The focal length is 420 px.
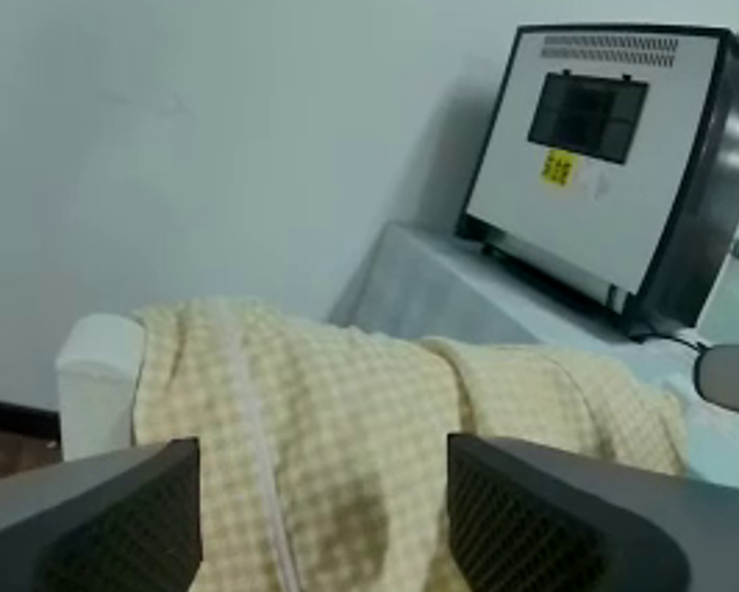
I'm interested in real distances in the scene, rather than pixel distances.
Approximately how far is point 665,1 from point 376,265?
47.52 inches

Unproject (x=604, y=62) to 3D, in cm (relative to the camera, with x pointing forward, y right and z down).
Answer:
(58.9, 40.1, -37.4)

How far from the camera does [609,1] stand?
0.90 m

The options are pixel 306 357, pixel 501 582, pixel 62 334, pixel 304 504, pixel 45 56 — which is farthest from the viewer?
pixel 62 334

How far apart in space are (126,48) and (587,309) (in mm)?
977

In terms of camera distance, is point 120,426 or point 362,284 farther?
point 362,284

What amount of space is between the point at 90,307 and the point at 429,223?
808 millimetres

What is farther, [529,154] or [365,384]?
[529,154]

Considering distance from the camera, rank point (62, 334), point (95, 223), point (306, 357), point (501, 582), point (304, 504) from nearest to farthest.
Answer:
point (501, 582)
point (304, 504)
point (306, 357)
point (95, 223)
point (62, 334)

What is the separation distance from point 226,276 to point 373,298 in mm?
334

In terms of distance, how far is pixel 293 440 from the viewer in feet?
0.43

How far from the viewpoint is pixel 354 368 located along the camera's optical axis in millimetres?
156

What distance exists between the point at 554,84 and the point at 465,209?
30.8 centimetres

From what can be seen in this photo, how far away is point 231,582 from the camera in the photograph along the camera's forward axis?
123 mm

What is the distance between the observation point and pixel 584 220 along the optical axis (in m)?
0.64

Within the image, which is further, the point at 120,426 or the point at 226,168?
the point at 226,168

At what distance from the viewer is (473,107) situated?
91.0 centimetres

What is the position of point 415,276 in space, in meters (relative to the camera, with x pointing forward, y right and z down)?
(0.824, 0.090, -0.037)

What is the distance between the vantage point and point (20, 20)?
522 mm

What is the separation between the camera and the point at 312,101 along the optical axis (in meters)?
0.79

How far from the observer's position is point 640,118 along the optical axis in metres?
0.55

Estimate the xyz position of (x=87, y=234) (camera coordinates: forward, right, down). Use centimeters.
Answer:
(74.7, -57.9, -11.2)

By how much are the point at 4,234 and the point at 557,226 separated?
1074mm
